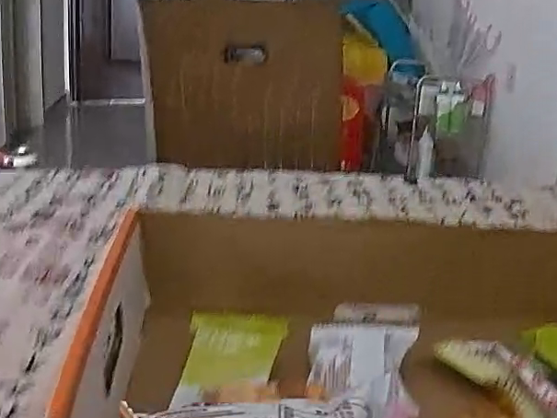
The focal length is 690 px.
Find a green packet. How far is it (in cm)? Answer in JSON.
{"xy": [232, 349], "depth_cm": 36.4}
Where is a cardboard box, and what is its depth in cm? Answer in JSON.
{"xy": [242, 79], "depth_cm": 119.5}
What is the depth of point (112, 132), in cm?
371.7
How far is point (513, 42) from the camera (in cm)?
185.1
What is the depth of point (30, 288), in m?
0.46
